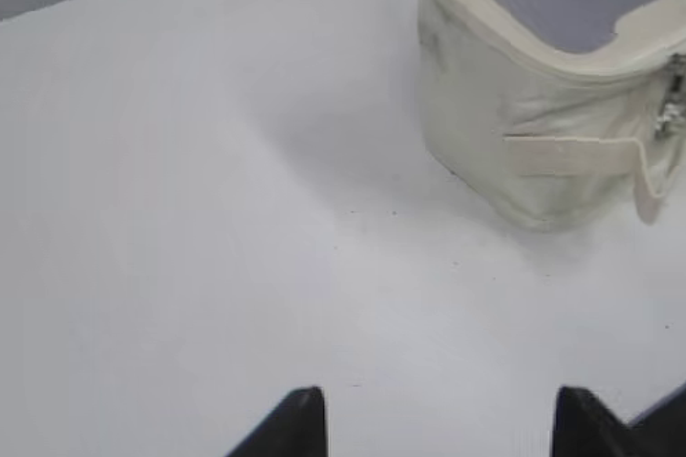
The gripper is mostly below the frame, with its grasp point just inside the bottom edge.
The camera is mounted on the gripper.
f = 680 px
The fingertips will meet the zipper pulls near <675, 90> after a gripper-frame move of 134 mm to the right, 25 mm up and 283 mm forward.
